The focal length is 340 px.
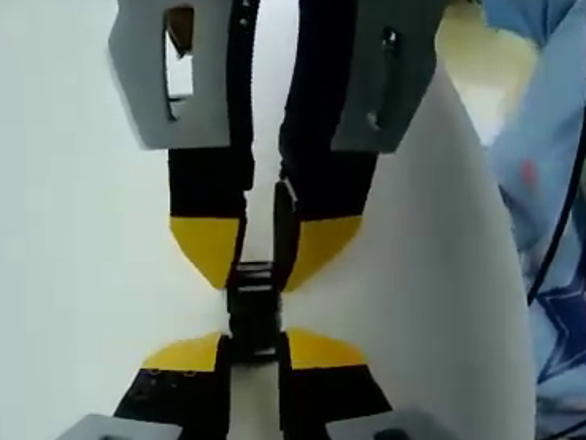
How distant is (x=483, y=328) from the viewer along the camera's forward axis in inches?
5.77

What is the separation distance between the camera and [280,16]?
0.231 m

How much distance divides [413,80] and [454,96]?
0.591 feet

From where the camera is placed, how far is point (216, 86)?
0.064 metres

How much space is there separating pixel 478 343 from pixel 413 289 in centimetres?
4.8

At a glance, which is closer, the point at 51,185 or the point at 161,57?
the point at 161,57

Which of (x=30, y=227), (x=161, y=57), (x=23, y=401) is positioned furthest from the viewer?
(x=30, y=227)

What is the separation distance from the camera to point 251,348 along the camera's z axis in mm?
122

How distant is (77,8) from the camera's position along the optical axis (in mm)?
222

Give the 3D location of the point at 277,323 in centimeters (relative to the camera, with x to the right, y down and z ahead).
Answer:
(-0.5, 4.0, 12.7)

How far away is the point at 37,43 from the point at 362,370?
0.323 meters

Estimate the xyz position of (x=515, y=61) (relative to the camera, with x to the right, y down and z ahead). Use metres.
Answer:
(1.444, -0.909, 1.594)

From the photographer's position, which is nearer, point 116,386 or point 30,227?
point 116,386

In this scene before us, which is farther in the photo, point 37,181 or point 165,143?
point 37,181

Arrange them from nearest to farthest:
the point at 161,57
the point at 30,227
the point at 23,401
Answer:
the point at 161,57 < the point at 23,401 < the point at 30,227

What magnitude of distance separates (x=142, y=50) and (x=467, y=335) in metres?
0.174

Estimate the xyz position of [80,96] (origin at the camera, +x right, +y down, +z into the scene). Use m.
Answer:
(-0.137, -0.079, 0.176)

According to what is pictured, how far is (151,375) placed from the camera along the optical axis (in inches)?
3.01

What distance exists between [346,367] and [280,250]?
0.048 metres

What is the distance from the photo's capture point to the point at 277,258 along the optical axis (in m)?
0.122

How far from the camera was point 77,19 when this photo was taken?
0.213m

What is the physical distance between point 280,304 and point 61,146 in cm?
15.1

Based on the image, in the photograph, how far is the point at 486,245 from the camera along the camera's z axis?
0.167m
